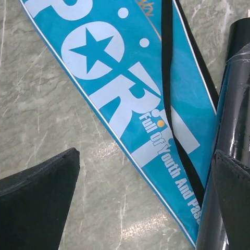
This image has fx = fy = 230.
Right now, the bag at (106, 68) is 26.1 cm from the gripper tips.
